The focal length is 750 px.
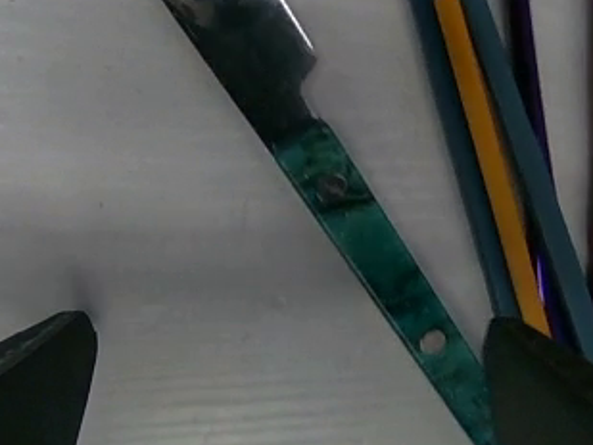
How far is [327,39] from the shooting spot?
0.14 metres

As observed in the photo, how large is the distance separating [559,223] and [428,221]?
2.8 cm

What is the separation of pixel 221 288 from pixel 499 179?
0.198 ft

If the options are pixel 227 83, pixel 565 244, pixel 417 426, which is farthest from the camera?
pixel 417 426

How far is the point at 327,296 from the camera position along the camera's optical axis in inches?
6.34

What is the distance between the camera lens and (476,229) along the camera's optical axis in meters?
0.16

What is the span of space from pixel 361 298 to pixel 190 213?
4.3 cm

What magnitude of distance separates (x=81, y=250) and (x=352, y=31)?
65mm

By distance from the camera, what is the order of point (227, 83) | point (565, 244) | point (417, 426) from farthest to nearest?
point (417, 426) → point (565, 244) → point (227, 83)

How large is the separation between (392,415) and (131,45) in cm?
10.5

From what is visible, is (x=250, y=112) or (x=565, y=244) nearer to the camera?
(x=250, y=112)

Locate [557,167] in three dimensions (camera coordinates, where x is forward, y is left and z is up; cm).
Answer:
(16.0, -5.6, 1.2)

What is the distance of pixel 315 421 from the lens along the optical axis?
0.574 ft

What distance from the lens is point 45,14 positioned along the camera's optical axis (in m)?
0.13

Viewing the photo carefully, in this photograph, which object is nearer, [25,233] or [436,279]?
[25,233]

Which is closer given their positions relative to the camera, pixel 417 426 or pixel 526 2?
pixel 526 2

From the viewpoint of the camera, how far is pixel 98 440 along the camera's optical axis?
6.45 inches

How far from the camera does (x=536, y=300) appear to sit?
16.4 centimetres

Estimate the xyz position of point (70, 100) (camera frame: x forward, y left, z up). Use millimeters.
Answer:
(132, 39, 21)

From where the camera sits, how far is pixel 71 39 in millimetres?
128

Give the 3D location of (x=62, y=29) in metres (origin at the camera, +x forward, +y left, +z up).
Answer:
(0.127, 0.039, 0.032)

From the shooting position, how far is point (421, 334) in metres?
0.16

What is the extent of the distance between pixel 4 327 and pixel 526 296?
10.9cm
